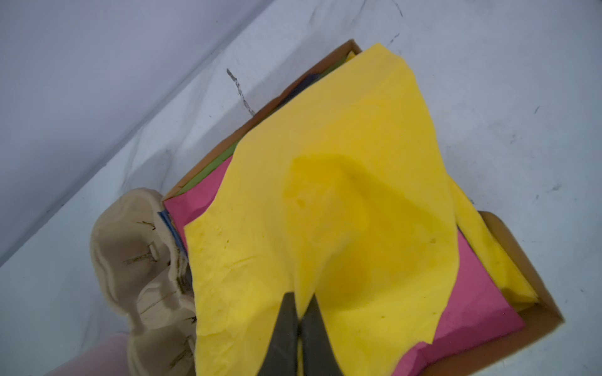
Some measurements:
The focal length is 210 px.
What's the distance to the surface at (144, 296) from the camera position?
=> approx. 20 centimetres
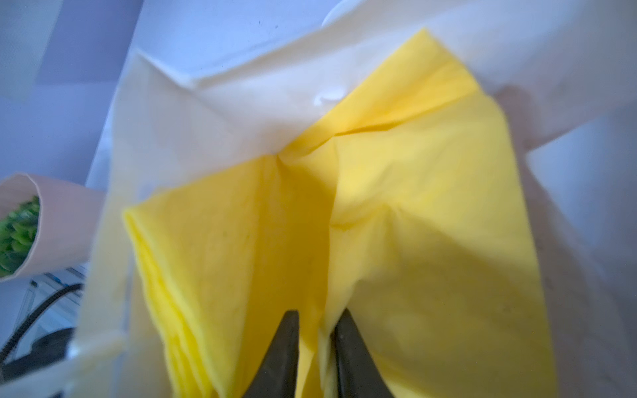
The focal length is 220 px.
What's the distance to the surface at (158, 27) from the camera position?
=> approx. 44 centimetres
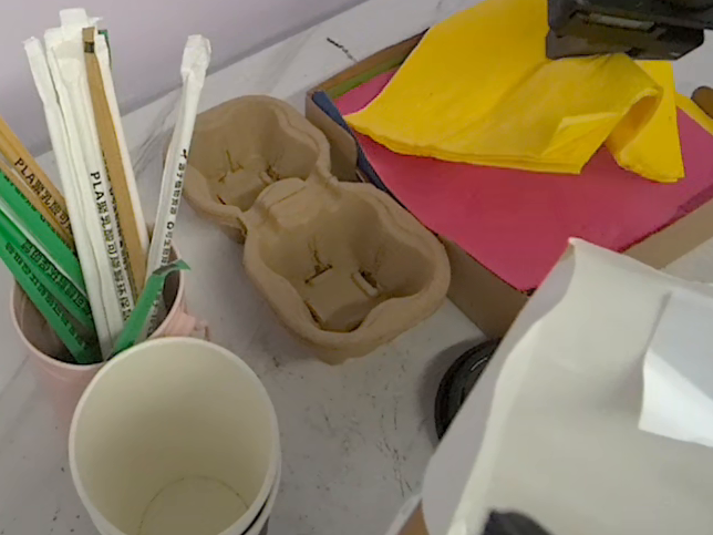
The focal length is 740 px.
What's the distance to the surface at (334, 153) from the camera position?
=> approx. 55 centimetres
